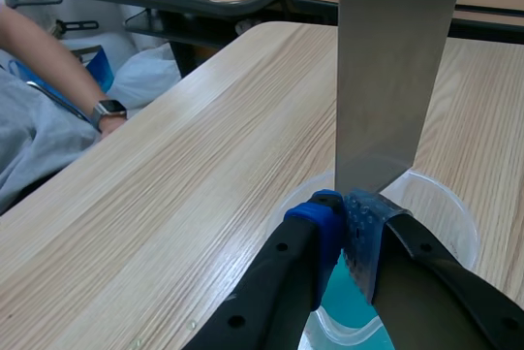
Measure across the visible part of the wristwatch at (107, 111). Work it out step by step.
Physical size ≈ 6.2 cm
Opposite edges: (91, 120), (121, 104)
Size in pixels = sqrt((121 - 91)^2 + (120 - 104)^2) = 34 px
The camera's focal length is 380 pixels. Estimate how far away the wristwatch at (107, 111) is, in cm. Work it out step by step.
Distance from the camera = focal length * physical size / size in pixels = 380 * 6.2 / 34 = 69.3 cm
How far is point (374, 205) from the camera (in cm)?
11.0
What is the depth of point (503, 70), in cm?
42.0
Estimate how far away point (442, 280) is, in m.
0.077
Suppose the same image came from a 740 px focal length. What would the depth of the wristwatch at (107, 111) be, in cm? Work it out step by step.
Distance from the camera = focal length * physical size / size in pixels = 740 * 6.2 / 34 = 134.9 cm
